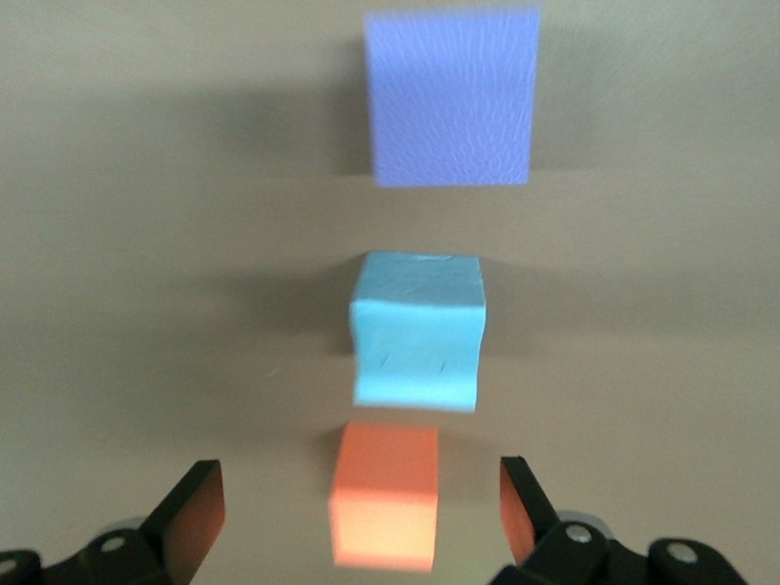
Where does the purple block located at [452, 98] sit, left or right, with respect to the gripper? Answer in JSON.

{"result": "right"}

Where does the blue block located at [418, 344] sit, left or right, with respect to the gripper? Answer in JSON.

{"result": "right"}

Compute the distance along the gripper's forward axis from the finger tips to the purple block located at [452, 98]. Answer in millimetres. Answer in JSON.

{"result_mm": 18}

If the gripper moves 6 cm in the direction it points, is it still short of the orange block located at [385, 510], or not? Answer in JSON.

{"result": true}

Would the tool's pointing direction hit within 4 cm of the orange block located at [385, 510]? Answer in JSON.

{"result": false}

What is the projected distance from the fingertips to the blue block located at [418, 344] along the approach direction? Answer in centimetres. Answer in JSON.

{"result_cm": 5.6}

